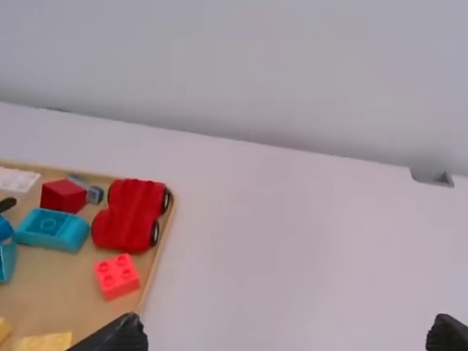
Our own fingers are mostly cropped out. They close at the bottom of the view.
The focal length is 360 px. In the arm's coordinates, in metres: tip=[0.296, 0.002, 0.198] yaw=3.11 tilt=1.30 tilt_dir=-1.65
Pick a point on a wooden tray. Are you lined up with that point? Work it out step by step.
Wooden tray: at (64, 297)
Going straight down, the gripper lands: below the image
Offset right in the image ≈ -0.170 m
Offset up in the image ≈ 0.140 m
Image right, in the arm's axes = (cos(yaw), sin(yaw)) = (cos(3.11), sin(3.11)) = (-1.000, 0.032)
Image up, in the arm's axes = (-sin(yaw), cos(yaw)) = (-0.032, -1.000)
Move = offset right × image right + offset up × image up = -0.170 × (-1.000, 0.032) + 0.140 × (-0.032, -1.000) = (0.166, -0.145) m
Goal = tip + move = (0.296, 0.002) + (0.166, -0.145) = (0.462, -0.143) m
Distance to move = √(0.166² + (-0.145)²) = 0.220 m
Lined up (within 0.02 m)? 0.220 ≥ 0.02, so no
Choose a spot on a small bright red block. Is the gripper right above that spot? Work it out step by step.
Small bright red block: at (119, 274)
Going straight down, the gripper lands: below the image
Offset right in the image ≈ -0.123 m
Offset up in the image ≈ 0.156 m
Image right, in the arm's axes = (cos(yaw), sin(yaw)) = (cos(3.11), sin(3.11)) = (-1.000, 0.032)
Image up, in the arm's axes = (-sin(yaw), cos(yaw)) = (-0.032, -1.000)
Move = offset right × image right + offset up × image up = -0.123 × (-1.000, 0.032) + 0.156 × (-0.032, -1.000) = (0.118, -0.160) m
Goal = tip + move = (0.296, 0.002) + (0.118, -0.160) = (0.414, -0.158) m
Distance to move = √(0.118² + (-0.160)²) = 0.199 m
Lined up (within 0.02 m)? 0.199 ≥ 0.02, so no
